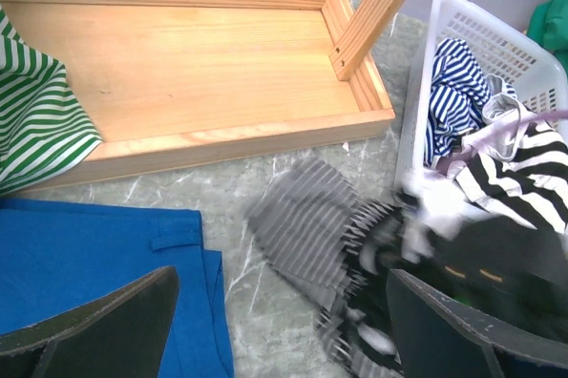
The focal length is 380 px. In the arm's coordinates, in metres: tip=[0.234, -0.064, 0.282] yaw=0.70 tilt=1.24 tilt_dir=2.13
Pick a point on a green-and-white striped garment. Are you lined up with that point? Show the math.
Green-and-white striped garment: at (44, 134)
Spot straight below the gripper: (197, 324)
Gap right in the image ≈ -0.157 m
Gap up in the image ≈ 0.160 m
Image right, in the arm's axes = (cos(yaw), sin(yaw)) = (cos(0.70), sin(0.70)) = (0.765, 0.644)
Image up, in the arm's axes = (-sin(yaw), cos(yaw)) = (-0.644, 0.765)
Move = gap right × image right + gap up × image up = -0.157 × (0.765, 0.644) + 0.160 × (-0.644, 0.765) = (-0.223, 0.021) m
Target = tip + move = (0.234, -0.064) + (-0.223, 0.021) = (0.011, -0.043) m
Length of the move = √((-0.223)² + 0.021²) = 0.224 m
Lined up (within 0.02 m)? 0.224 ≥ 0.02, so no
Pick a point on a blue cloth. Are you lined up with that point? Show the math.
Blue cloth: at (72, 253)
Spot straight below the gripper: (197, 324)
Gap right in the image ≈ -0.119 m
Gap up in the image ≈ 0.057 m
Image right, in the arm's axes = (cos(yaw), sin(yaw)) = (cos(0.70), sin(0.70)) = (0.765, 0.644)
Image up, in the arm's axes = (-sin(yaw), cos(yaw)) = (-0.644, 0.765)
Move = gap right × image right + gap up × image up = -0.119 × (0.765, 0.644) + 0.057 × (-0.644, 0.765) = (-0.128, -0.033) m
Target = tip + move = (0.234, -0.064) + (-0.128, -0.033) = (0.106, -0.097) m
Length of the move = √((-0.128)² + (-0.033)²) = 0.132 m
Lined up (within 0.02 m)? 0.132 ≥ 0.02, so no
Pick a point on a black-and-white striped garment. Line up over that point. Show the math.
Black-and-white striped garment: at (530, 188)
Spot straight below the gripper: (197, 324)
Gap right in the image ≈ 0.379 m
Gap up in the image ≈ 0.175 m
Image right, in the arm's axes = (cos(yaw), sin(yaw)) = (cos(0.70), sin(0.70)) = (0.765, 0.644)
Image up, in the arm's axes = (-sin(yaw), cos(yaw)) = (-0.644, 0.765)
Move = gap right × image right + gap up × image up = 0.379 × (0.765, 0.644) + 0.175 × (-0.644, 0.765) = (0.177, 0.378) m
Target = tip + move = (0.234, -0.064) + (0.177, 0.378) = (0.411, 0.314) m
Length of the move = √(0.177² + 0.378²) = 0.417 m
Lined up to begin with (within 0.02 m)? 0.417 ≥ 0.02, so no
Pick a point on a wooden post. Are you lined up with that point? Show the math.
Wooden post: at (372, 14)
Spot straight below the gripper: (197, 324)
Gap right in the image ≈ 0.161 m
Gap up in the image ≈ 0.370 m
Image right, in the arm's axes = (cos(yaw), sin(yaw)) = (cos(0.70), sin(0.70)) = (0.765, 0.644)
Image up, in the arm's axes = (-sin(yaw), cos(yaw)) = (-0.644, 0.765)
Move = gap right × image right + gap up × image up = 0.161 × (0.765, 0.644) + 0.370 × (-0.644, 0.765) = (-0.115, 0.387) m
Target = tip + move = (0.234, -0.064) + (-0.115, 0.387) = (0.119, 0.323) m
Length of the move = √((-0.115)² + 0.387²) = 0.404 m
Lined up (within 0.02 m)? 0.404 ≥ 0.02, so no
